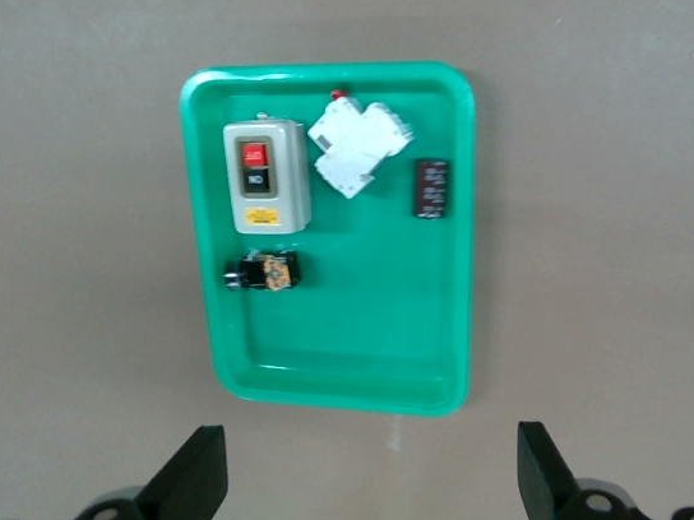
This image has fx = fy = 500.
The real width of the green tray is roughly 26.6 centimetres.
